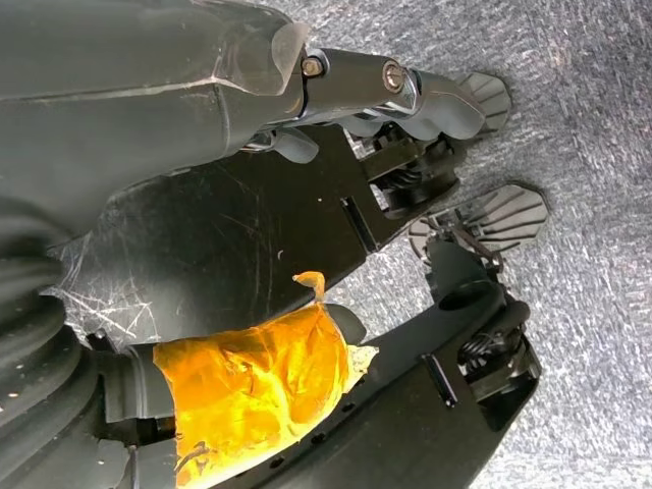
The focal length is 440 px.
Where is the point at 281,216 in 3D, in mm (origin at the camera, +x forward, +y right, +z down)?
(235, -23, -15)

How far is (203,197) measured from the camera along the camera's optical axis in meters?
0.220

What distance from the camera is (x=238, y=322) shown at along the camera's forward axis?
22.5 centimetres

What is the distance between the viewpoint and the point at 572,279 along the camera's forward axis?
65.2cm

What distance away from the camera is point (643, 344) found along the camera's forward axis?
2.086ft

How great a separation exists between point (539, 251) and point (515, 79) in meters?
0.260

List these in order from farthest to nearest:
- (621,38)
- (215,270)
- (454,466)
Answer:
(621,38), (454,466), (215,270)

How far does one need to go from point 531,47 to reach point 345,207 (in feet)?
1.515

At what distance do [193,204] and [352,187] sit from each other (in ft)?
0.292

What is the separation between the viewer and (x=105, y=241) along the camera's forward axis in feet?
0.682

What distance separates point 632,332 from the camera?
0.638m

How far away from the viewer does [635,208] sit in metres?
0.565

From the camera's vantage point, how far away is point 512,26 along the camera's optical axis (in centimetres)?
55.5

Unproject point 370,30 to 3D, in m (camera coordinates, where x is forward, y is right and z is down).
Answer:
(0.652, 0.067, -0.320)

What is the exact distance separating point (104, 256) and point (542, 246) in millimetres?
624

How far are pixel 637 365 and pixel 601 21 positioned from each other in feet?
1.696

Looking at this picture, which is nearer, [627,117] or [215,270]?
[215,270]

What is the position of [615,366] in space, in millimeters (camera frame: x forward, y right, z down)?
(673, 476, 200)

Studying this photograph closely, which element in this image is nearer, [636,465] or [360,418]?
[360,418]

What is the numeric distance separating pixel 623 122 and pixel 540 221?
170mm

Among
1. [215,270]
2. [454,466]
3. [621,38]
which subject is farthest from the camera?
[621,38]

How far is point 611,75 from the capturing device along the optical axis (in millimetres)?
519

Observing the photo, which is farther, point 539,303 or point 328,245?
point 539,303
